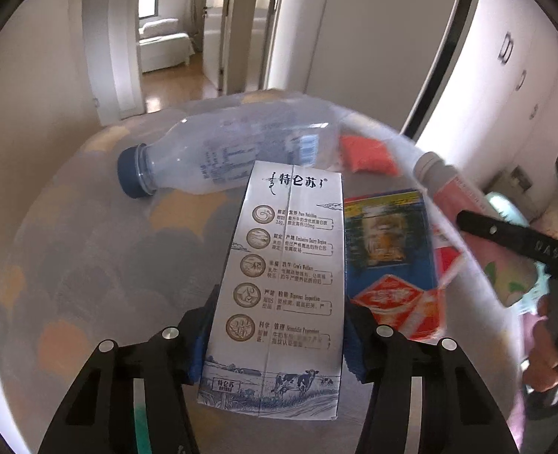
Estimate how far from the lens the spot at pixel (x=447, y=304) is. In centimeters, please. 14.9 cm.
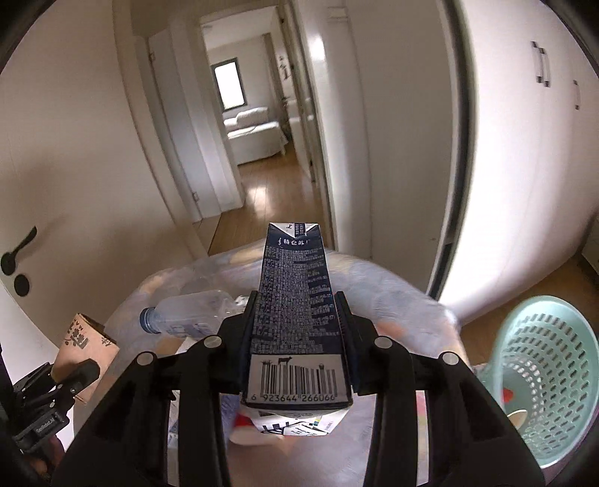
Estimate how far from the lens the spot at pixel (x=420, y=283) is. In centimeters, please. 68.6 cm.
